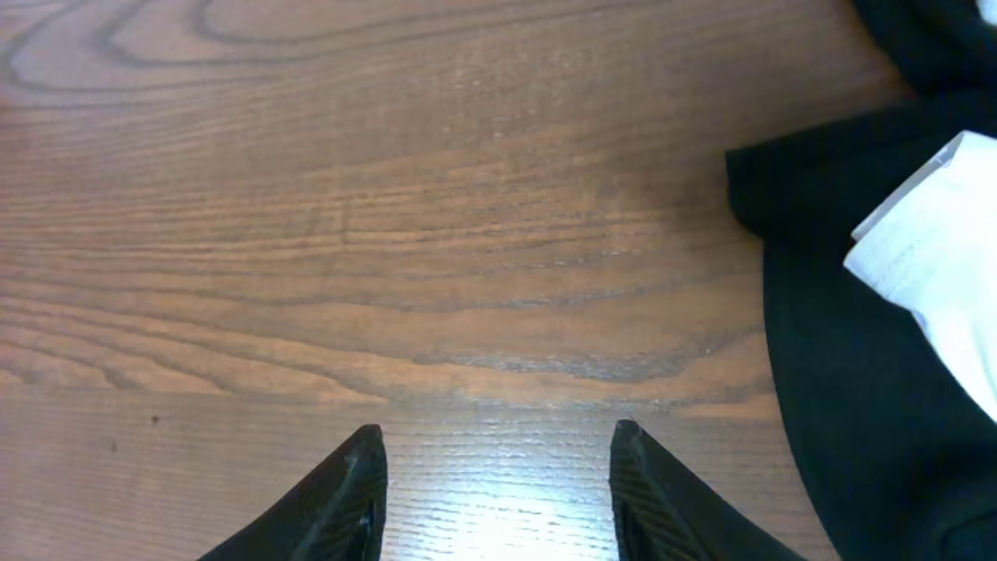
Is the black garment near (891, 433) within a radius of 14 inches around the gripper fingertips?
Yep
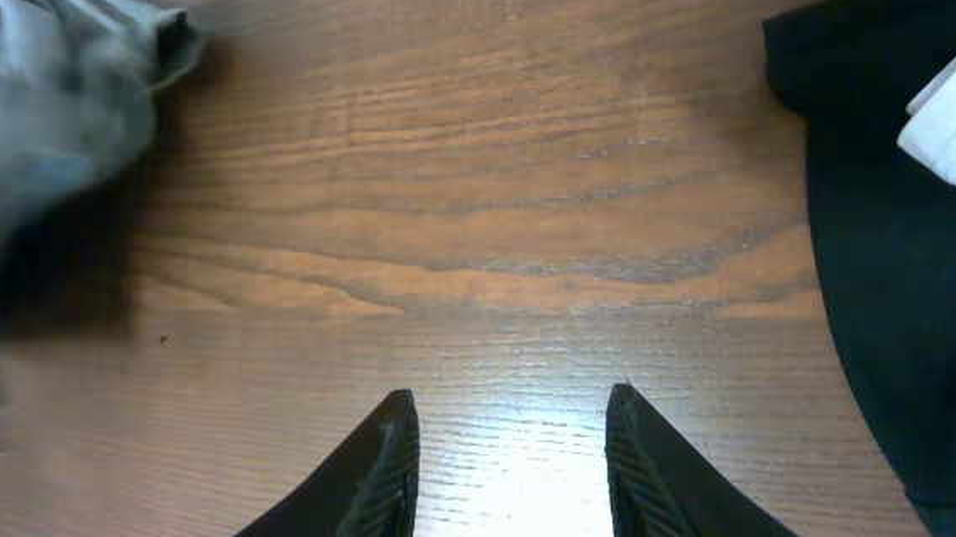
Is the black garment near (939, 309) within a radius of 11 inches around the gripper fingertips?
Yep
